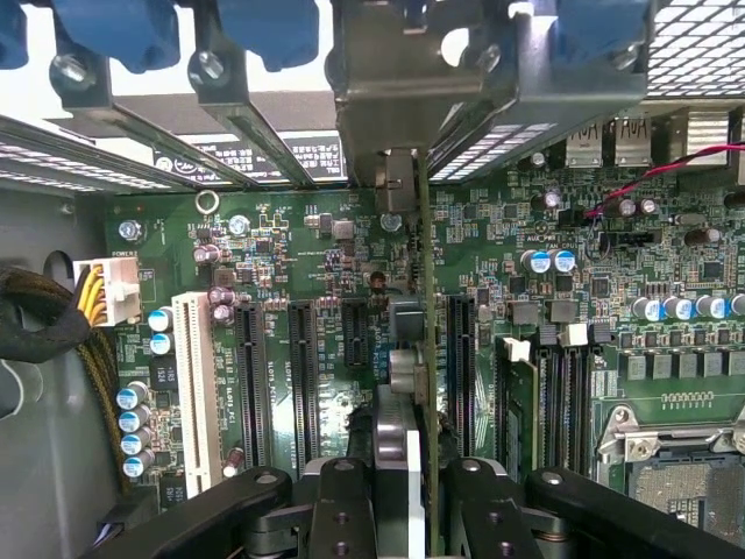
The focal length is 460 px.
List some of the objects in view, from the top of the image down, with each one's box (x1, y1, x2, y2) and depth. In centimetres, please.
1. red wire: [586, 144, 745, 218], 14.9 cm
2. green computer motherboard: [107, 169, 745, 544], 18.4 cm
3. white power connector: [73, 257, 141, 326], 16.1 cm
4. black cable bundle: [0, 267, 129, 491], 13.3 cm

